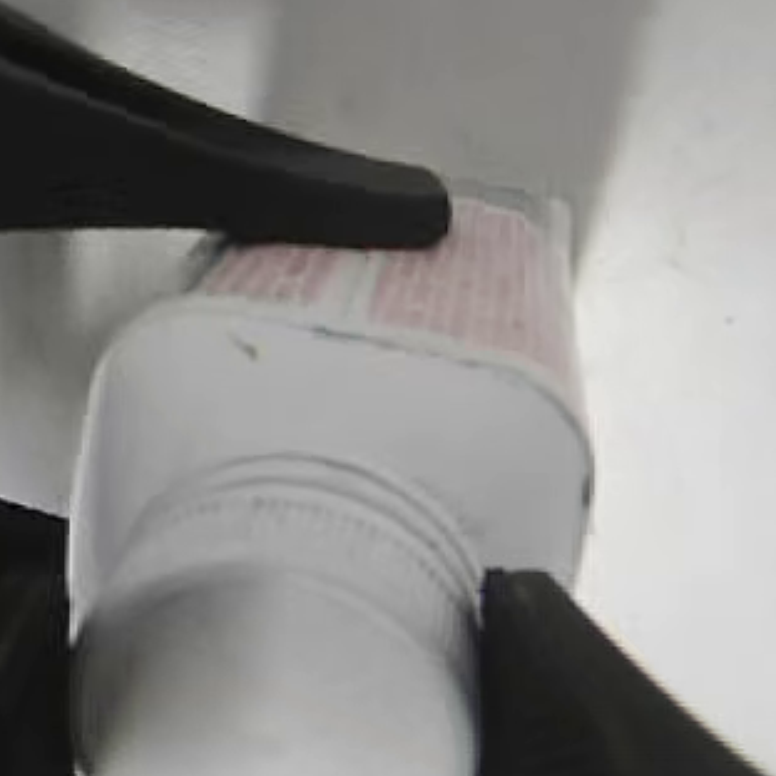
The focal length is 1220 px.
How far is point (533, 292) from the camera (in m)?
0.15
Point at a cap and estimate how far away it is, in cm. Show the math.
Position in the image: (274, 720)
Edge pixels: (75, 675), (473, 675)
Apparent span = 473 − 75 = 398 px
Real span ≈ 3.6 cm
Depth = focal length × real span / apparent span = 1220 × 3.6 / 398 = 11.0 cm
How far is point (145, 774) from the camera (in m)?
0.11
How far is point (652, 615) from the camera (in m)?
0.23
